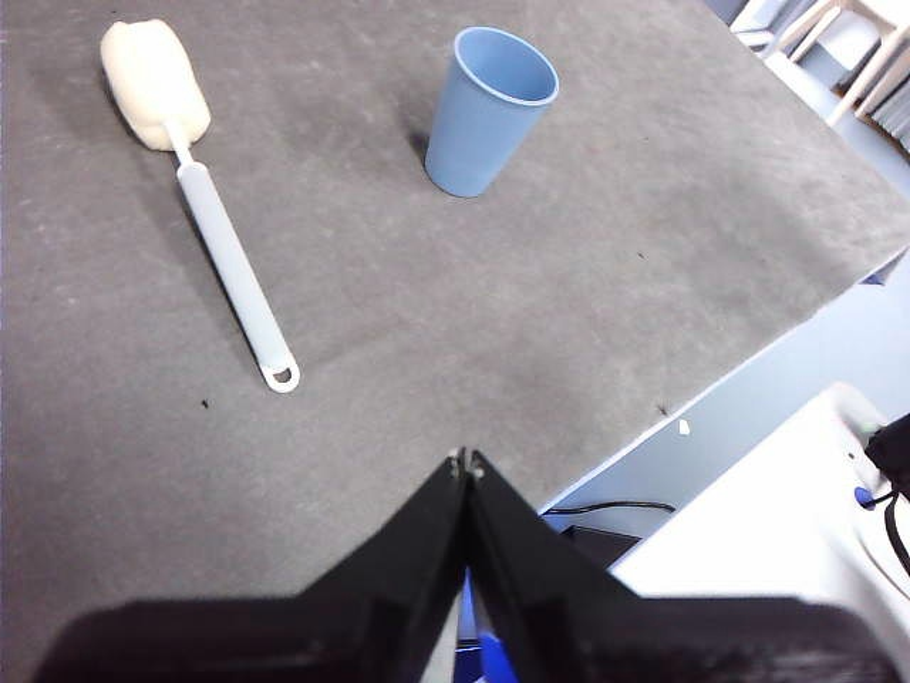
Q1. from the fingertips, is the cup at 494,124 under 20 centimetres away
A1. No.

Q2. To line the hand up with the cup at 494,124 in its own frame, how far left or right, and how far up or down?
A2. 2.0 centimetres right; 5.6 centimetres up.

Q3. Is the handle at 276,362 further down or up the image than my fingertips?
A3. Up.

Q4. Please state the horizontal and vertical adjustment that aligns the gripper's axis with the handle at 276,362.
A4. 11.1 centimetres left; 7.2 centimetres down.

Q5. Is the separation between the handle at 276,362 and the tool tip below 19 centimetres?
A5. No.

